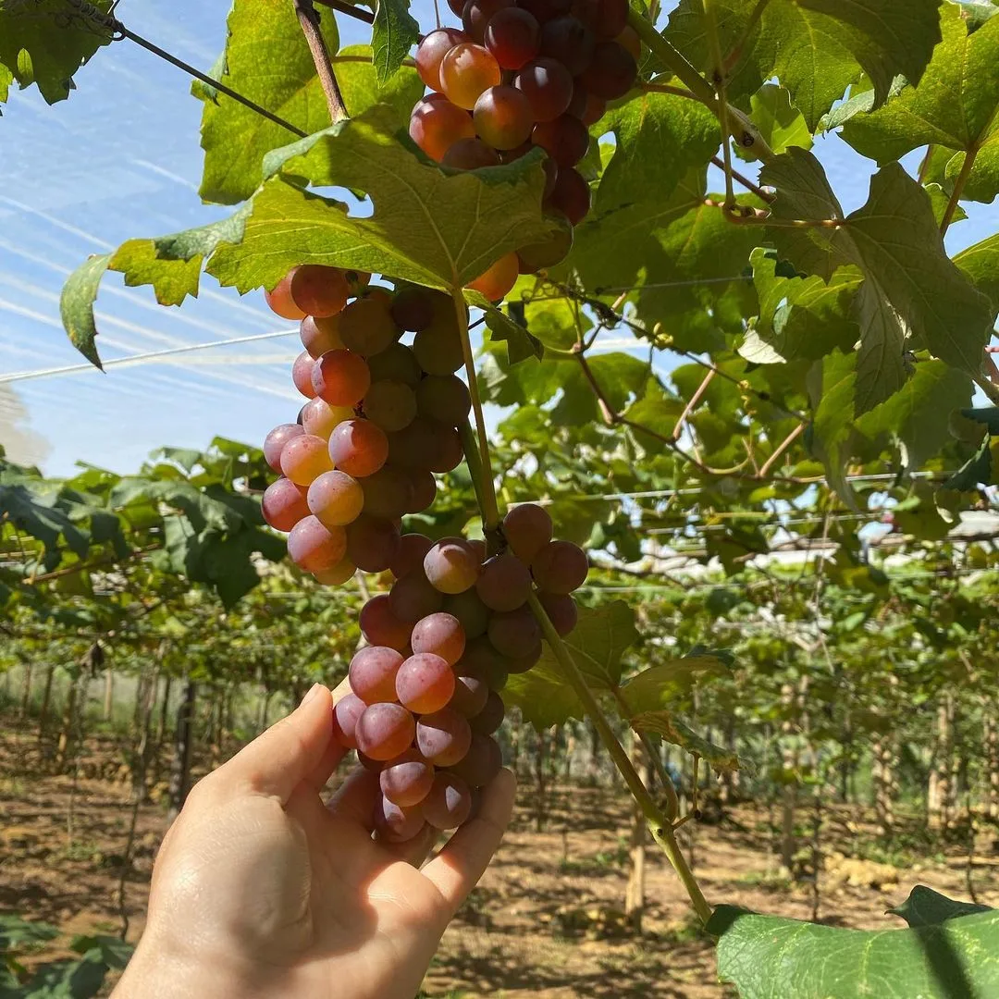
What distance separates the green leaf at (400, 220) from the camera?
Roughly 473 mm.
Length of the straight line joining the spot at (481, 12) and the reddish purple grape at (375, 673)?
Roughly 241 mm.
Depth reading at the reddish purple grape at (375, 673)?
Roughly 526 mm.
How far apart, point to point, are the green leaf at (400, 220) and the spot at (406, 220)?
Roughly 2 mm.
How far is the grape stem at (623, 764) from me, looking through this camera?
Roughly 519 mm.
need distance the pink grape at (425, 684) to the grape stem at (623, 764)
Roughly 81 mm.
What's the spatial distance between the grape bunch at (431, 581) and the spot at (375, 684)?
Roughly 45 mm.
